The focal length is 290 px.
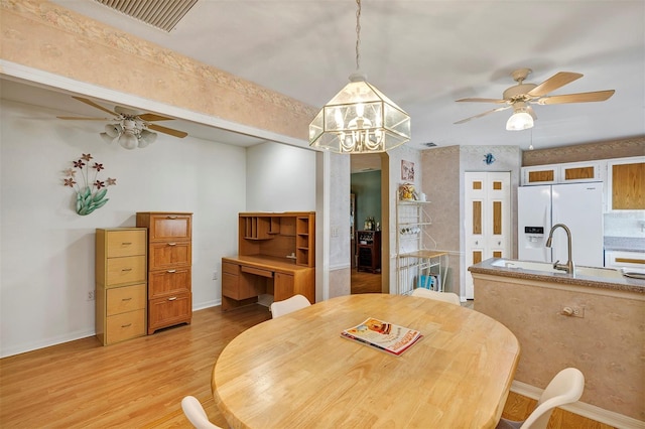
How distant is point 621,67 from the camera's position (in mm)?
2236

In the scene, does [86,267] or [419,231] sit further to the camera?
[419,231]

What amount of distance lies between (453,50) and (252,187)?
11.8 feet

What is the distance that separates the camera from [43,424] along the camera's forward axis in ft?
6.40

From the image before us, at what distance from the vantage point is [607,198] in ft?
13.6

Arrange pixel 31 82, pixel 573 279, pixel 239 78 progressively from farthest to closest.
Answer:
1. pixel 239 78
2. pixel 573 279
3. pixel 31 82

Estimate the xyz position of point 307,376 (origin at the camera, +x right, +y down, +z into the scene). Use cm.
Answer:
(-6, 63, 111)

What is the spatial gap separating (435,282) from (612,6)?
12.8 feet

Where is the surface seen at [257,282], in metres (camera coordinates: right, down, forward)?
(-1.00, 1.05, 4.42)

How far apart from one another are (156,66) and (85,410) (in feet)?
8.24

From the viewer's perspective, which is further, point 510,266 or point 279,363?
point 510,266

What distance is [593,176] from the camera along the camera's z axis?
4262 mm

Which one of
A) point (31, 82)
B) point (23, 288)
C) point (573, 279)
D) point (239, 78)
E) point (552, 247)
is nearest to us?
point (31, 82)

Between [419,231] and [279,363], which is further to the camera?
[419,231]

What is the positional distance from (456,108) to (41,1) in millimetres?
3347

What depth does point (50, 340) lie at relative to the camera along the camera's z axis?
315 cm

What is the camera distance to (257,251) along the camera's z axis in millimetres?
4715

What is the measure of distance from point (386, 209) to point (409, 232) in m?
0.68

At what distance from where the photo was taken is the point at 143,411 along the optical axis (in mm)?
2064

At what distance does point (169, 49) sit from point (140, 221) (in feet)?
7.79

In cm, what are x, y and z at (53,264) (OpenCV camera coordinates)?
(-298, 55, 320)

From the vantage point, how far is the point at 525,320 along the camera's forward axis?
7.43 ft

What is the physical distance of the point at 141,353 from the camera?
2938mm
